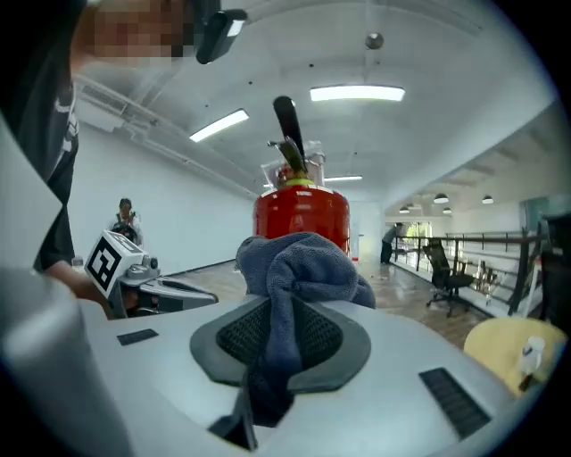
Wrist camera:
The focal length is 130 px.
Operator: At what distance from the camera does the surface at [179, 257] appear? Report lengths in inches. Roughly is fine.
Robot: 112 in.
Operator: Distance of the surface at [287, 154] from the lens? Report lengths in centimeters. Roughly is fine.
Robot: Maybe 13 cm.
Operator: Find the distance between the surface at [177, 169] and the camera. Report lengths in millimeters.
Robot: Close to 2676 mm.
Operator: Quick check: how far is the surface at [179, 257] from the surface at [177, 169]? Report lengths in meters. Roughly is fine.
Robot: Close to 2.21 m.
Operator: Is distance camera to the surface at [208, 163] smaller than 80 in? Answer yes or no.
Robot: no
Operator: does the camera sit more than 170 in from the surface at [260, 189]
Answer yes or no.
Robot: yes
